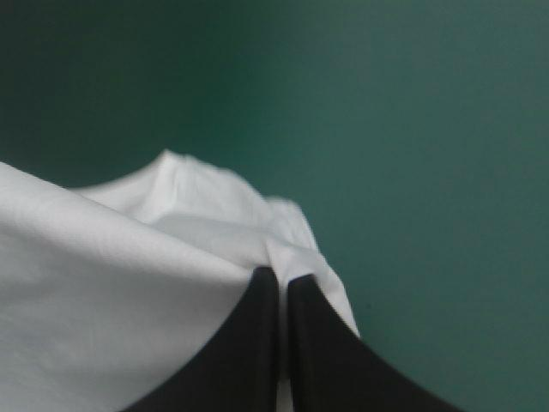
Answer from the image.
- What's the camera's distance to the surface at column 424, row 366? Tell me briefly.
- Maybe 0.328 meters.
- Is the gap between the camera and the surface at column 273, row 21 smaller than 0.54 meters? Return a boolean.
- True
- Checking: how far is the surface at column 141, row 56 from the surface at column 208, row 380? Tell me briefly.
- That's roughly 0.404 meters.
